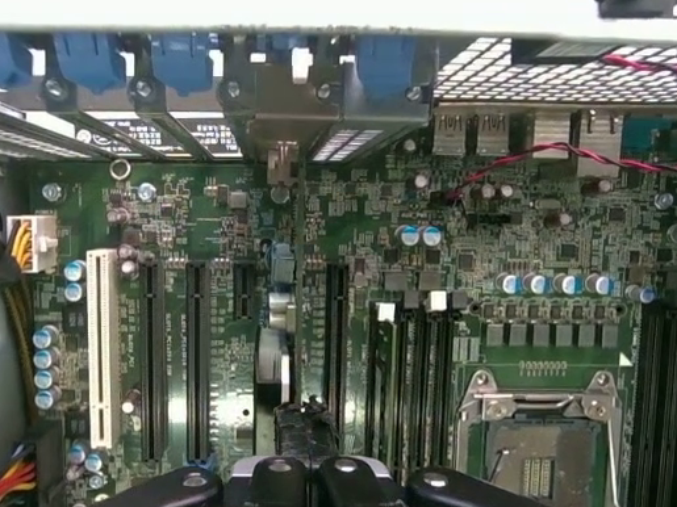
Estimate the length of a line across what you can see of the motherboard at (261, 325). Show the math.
Real size: about 27.3 cm
Edges: (36, 317), (640, 339)
Size in the image = sqrt((640 - 36)^2 + (339 - 317)^2) = 604 px
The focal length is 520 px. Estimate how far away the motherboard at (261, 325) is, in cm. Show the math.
Distance = focal length * real size / size in the image = 520 * 27.3 / 604 = 23.5 cm
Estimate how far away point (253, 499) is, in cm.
9.2
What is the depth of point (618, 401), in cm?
23.4
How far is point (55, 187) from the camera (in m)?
0.224
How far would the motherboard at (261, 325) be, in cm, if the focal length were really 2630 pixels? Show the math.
Distance = focal length * real size / size in the image = 2630 * 27.3 / 604 = 118.9 cm
